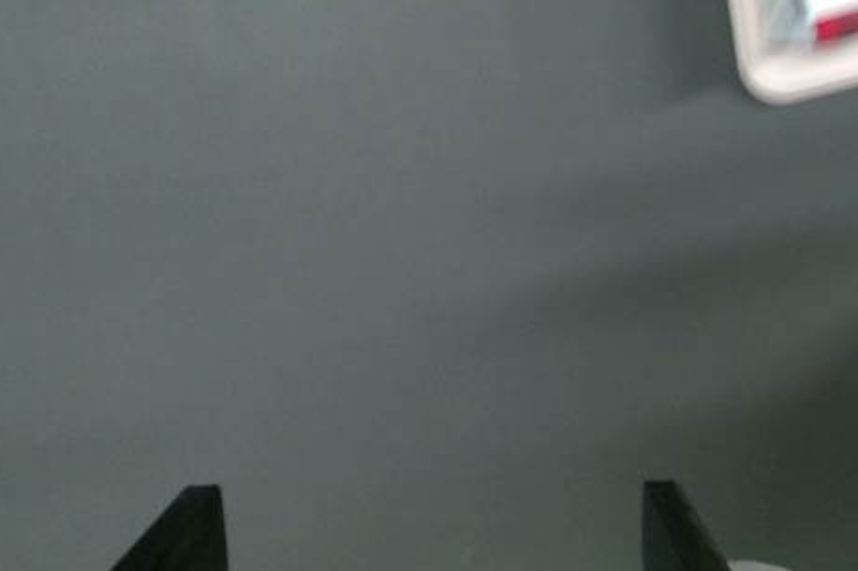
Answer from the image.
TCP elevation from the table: 0.386 m.
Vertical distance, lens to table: 0.527 m.
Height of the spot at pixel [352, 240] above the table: 0.000 m.
